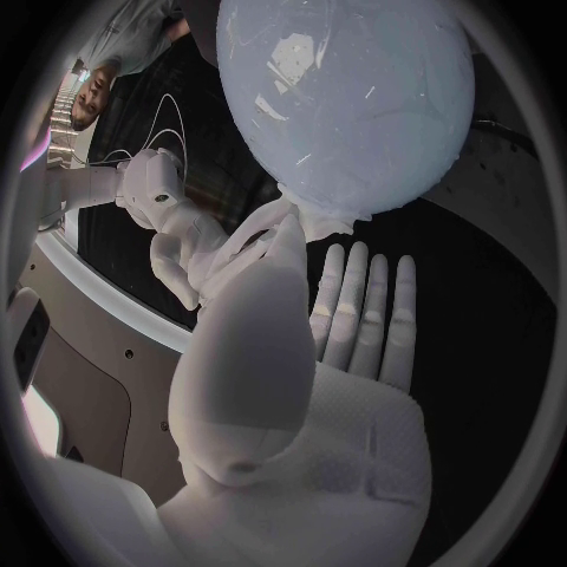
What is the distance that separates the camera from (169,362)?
1124 millimetres

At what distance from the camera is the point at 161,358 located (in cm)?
108.3

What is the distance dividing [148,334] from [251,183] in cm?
135.9

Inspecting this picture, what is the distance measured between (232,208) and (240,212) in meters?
0.064

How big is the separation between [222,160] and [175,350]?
52.40 inches

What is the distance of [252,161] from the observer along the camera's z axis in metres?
0.922

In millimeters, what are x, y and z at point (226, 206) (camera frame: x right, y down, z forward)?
(-417, -448, 1042)

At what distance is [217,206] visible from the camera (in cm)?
102.7

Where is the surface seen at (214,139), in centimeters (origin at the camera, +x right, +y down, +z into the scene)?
(-44.1, -72.6, 79.0)

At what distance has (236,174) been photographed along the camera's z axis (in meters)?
0.948

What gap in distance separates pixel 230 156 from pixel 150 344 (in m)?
1.375

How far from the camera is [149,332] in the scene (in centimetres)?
112.5

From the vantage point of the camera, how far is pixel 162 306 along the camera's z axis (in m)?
1.283

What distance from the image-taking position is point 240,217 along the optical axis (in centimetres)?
110.9

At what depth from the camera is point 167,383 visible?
1.005 meters

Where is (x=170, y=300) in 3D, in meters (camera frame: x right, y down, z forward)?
(-1.067, 0.118, 1.272)
